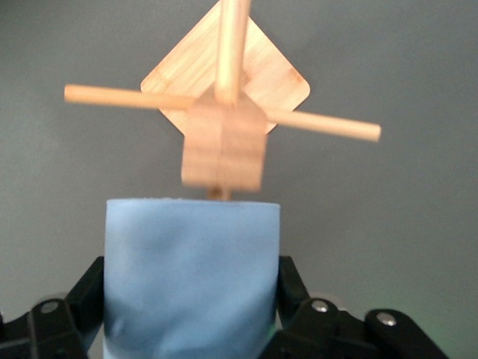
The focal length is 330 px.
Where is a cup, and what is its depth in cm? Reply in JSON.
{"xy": [191, 274], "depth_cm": 11.3}
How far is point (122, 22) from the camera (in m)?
0.42
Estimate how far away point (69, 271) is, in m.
0.51
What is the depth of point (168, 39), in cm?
42.0
